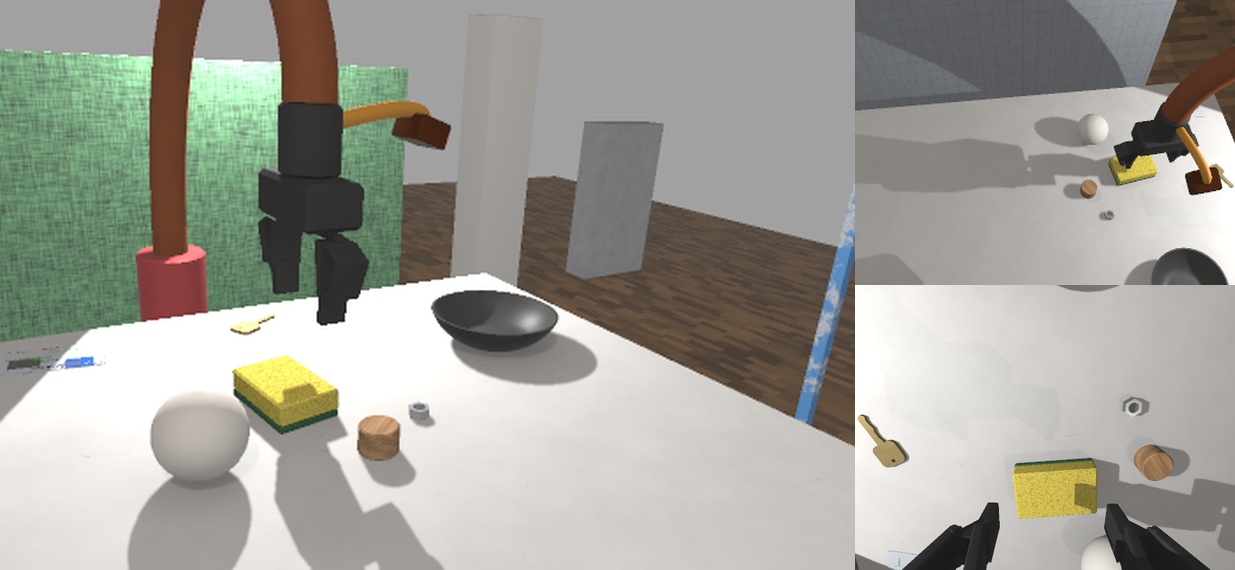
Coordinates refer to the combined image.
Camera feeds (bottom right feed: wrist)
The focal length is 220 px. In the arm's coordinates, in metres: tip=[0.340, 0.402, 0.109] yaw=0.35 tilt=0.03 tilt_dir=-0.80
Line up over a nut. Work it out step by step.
Nut: at (1137, 408)
Going straight down, the gripper lands at: (1049, 474)
Offset right in the image ≈ 0.087 m
Offset up in the image ≈ 0.063 m
Image right, in the arm's axes = (cos(yaw), sin(yaw)) = (cos(0.35), sin(0.35)) = (0.939, 0.343)
Image up, in the arm's axes = (-sin(yaw), cos(yaw)) = (-0.343, 0.939)
Move = offset right * image right + offset up * image up = 0.087 * (0.939, 0.343) + 0.063 * (-0.343, 0.939) = (0.060, 0.089) m
Goal = tip + move = (0.340, 0.402) + (0.060, 0.089) = (0.400, 0.491) m
Length of the move = sqrt(0.060^2 + 0.089^2) = 0.107 m
Lined up already (within 0.02 m)? 0.107 >= 0.02, so no
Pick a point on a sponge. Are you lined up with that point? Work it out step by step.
Sponge: at (1055, 487)
Going straight down, the gripper lands at: (1049, 474)
Offset right in the image ≈ 0.007 m
Offset up in the image ≈ -0.016 m
Image right, in the arm's axes = (cos(yaw), sin(yaw)) = (cos(0.35), sin(0.35)) = (0.939, 0.343)
Image up, in the arm's axes = (-sin(yaw), cos(yaw)) = (-0.343, 0.939)
Move = offset right * image right + offset up * image up = 0.007 * (0.939, 0.343) + (-0.016) * (-0.343, 0.939) = (0.012, -0.013) m
Goal = tip + move = (0.340, 0.402) + (0.012, -0.013) = (0.352, 0.389) m
Length of the move = sqrt(0.012^2 + (-0.013)^2) = 0.018 m
Lined up (within 0.02 m)? 0.018 < 0.02, so yes
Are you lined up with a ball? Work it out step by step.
Ball: at (1099, 555)
Going straight down, the gripper lands at: (1049, 474)
Offset right in the image ≈ 0.056 m
Offset up in the image ≈ -0.091 m
Image right, in the arm's axes = (cos(yaw), sin(yaw)) = (cos(0.35), sin(0.35)) = (0.939, 0.343)
Image up, in the arm's axes = (-sin(yaw), cos(yaw)) = (-0.343, 0.939)
Move = offset right * image right + offset up * image up = 0.056 * (0.939, 0.343) + (-0.091) * (-0.343, 0.939) = (0.084, -0.066) m
Goal = tip + move = (0.340, 0.402) + (0.084, -0.066) = (0.424, 0.336) m
Length of the move = sqrt(0.084^2 + (-0.066)^2) = 0.107 m
Lined up (within 0.02 m)? 0.107 >= 0.02, so no
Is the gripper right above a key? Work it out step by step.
Key: at (883, 447)
Going straight down, the gripper lands at: (1049, 474)
Offset right in the image ≈ -0.173 m
Offset up in the image ≈ 0.017 m
Image right, in the arm's axes = (cos(yaw), sin(yaw)) = (cos(0.35), sin(0.35)) = (0.939, 0.343)
Image up, in the arm's axes = (-sin(yaw), cos(yaw)) = (-0.343, 0.939)
Move = offset right * image right + offset up * image up = -0.173 * (0.939, 0.343) + 0.017 * (-0.343, 0.939) = (-0.168, -0.043) m
Goal = tip + move = (0.340, 0.402) + (-0.168, -0.043) = (0.172, 0.359) m
Length of the move = sqrt((-0.168)^2 + (-0.043)^2) = 0.173 m
Lined up (within 0.02 m)? 0.173 >= 0.02, so no
